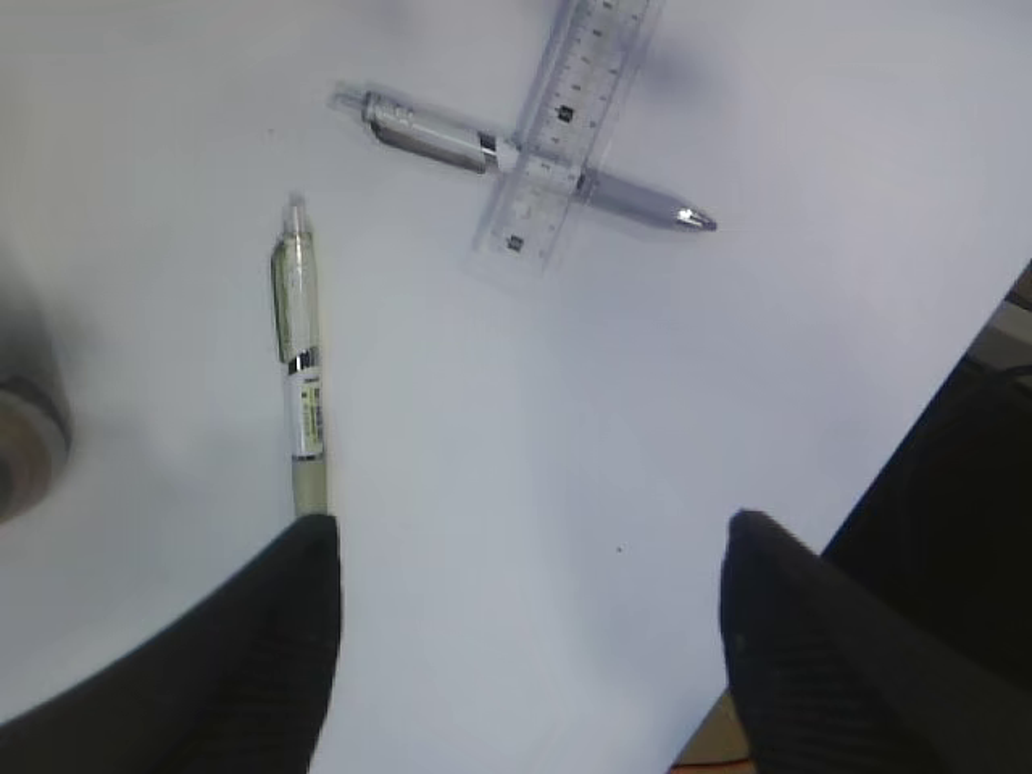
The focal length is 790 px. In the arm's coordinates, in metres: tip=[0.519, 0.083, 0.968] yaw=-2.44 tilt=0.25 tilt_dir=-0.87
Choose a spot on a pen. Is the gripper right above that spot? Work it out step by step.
Pen: pixel (416, 129)
Going straight down, the gripper lands at: (525, 384)
Offset right in the picture ≈ -0.040 m
Offset up in the picture ≈ 0.095 m
Picture right, in the arm's axes = (cos(yaw), sin(yaw)) = (cos(-2.44), sin(-2.44)) = (-0.764, -0.645)
Picture up, in the arm's axes = (-sin(yaw), cos(yaw)) = (0.645, -0.764)
Move = offset right × picture right + offset up × picture up = -0.040 × (-0.764, -0.645) + 0.095 × (0.645, -0.764) = (0.092, -0.047) m
Target = tip + move = (0.519, 0.083) + (0.092, -0.047) = (0.611, 0.036) m
Length of the move = √(0.092² + (-0.047)²) = 0.103 m
Lined up (within 0.02 m)? 0.103 ≥ 0.02, so no
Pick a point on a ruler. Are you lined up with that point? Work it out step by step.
Ruler: pixel (600, 33)
Going straight down, the gripper lands at: (525, 384)
Offset right in the picture ≈ 0.026 m
Offset up in the picture ≈ 0.130 m
Picture right, in the arm's axes = (cos(yaw), sin(yaw)) = (cos(-2.44), sin(-2.44)) = (-0.764, -0.645)
Picture up, in the arm's axes = (-sin(yaw), cos(yaw)) = (0.645, -0.764)
Move = offset right × picture right + offset up × picture up = 0.026 × (-0.764, -0.645) + 0.130 × (0.645, -0.764) = (0.064, -0.116) m
Target = tip + move = (0.519, 0.083) + (0.064, -0.116) = (0.583, -0.033) m
Length of the move = √(0.064² + (-0.116)²) = 0.132 m
Lined up (within 0.02 m)? 0.132 ≥ 0.02, so no
